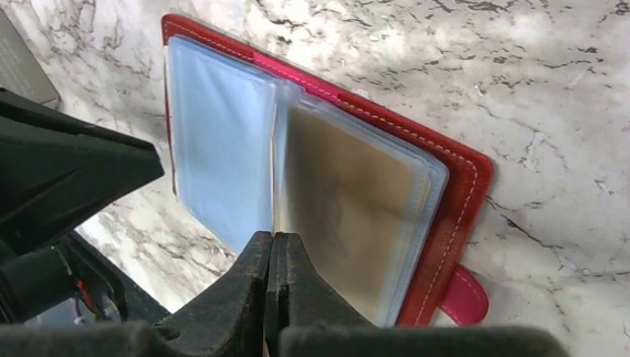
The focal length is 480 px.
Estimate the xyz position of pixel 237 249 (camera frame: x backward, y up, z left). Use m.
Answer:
(-0.237, -0.035, 0.039)

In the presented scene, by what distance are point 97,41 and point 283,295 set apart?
24.3 centimetres

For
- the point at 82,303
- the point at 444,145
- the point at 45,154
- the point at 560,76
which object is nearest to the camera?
the point at 560,76

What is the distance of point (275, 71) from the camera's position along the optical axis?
0.184 meters

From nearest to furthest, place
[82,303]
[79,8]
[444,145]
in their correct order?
[444,145] < [79,8] < [82,303]

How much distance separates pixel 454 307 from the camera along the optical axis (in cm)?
16.9

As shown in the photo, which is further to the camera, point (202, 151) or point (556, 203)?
point (202, 151)

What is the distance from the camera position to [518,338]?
0.034m

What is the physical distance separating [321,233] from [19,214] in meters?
0.137

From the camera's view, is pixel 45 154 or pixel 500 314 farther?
pixel 45 154

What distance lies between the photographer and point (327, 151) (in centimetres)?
17.5

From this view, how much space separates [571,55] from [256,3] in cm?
11.2

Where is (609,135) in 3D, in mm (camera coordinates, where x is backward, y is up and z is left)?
(-121, 11, -73)

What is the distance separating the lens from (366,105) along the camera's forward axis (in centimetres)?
16.4

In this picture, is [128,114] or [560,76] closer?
[560,76]

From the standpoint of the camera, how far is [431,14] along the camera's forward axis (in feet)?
0.456

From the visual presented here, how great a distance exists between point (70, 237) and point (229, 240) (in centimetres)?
28.6

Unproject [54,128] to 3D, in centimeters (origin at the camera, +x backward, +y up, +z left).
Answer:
(-21.9, 2.3, 12.2)

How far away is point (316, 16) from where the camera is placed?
0.544ft

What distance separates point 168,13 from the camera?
0.724ft

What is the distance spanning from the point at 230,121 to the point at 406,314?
105mm

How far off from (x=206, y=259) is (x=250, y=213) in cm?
8.7

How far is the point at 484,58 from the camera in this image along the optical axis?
0.134 meters
